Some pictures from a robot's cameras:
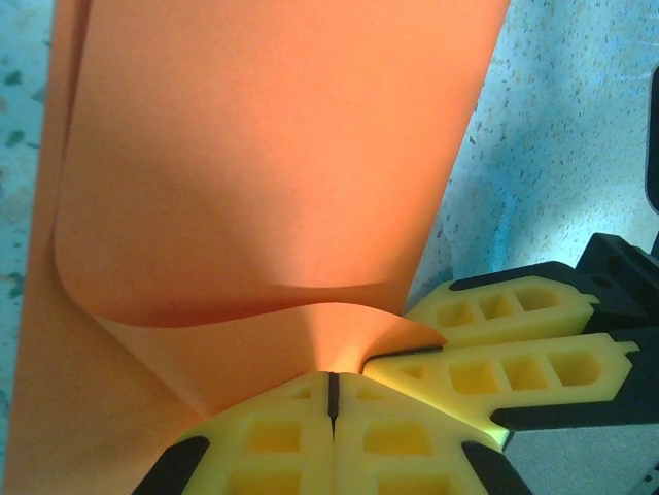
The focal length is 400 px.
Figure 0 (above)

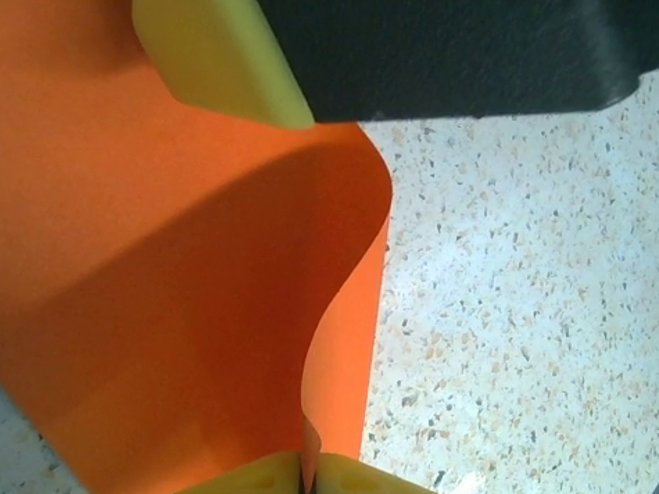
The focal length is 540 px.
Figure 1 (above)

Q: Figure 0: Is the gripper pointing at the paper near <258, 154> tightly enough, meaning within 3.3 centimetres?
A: nope
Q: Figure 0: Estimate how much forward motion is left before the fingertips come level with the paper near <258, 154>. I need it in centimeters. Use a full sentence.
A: The forward distance from the fingertips along the approach axis to the paper near <258, 154> is 0.7 centimetres.
